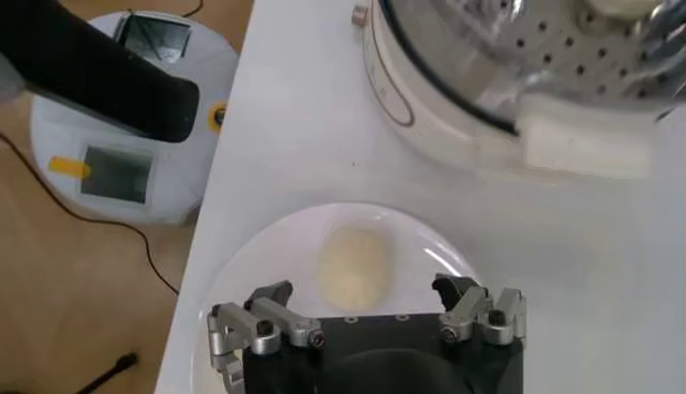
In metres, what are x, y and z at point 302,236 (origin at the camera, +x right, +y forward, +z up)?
(-0.046, 0.373, -0.034)

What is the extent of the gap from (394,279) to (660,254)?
33.0 cm

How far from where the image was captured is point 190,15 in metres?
1.170

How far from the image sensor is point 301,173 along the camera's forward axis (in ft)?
1.316

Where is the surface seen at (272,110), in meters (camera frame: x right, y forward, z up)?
(-0.085, 0.409, 0.108)

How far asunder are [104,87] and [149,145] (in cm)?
19.1

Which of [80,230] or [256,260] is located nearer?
[256,260]

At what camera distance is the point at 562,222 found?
1.374ft

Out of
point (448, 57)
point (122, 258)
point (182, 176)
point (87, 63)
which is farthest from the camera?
point (122, 258)

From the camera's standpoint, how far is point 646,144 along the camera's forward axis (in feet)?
0.729

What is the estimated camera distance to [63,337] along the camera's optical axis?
101.4cm

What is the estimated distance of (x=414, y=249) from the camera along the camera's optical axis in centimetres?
38.2

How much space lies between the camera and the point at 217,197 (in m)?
0.389

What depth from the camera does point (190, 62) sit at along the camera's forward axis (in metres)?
0.926

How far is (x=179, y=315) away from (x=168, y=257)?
0.789 metres

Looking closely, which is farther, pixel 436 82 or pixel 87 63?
pixel 87 63

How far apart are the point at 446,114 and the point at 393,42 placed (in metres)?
0.072

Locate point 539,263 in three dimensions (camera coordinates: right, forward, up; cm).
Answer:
(22.6, 40.9, -7.0)

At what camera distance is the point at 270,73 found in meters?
0.416

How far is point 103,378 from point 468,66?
112.9 cm

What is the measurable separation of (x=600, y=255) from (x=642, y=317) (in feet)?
0.278

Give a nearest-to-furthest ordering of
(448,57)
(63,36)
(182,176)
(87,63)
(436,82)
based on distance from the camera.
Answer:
1. (448,57)
2. (436,82)
3. (63,36)
4. (87,63)
5. (182,176)

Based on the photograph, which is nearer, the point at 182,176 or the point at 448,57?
the point at 448,57
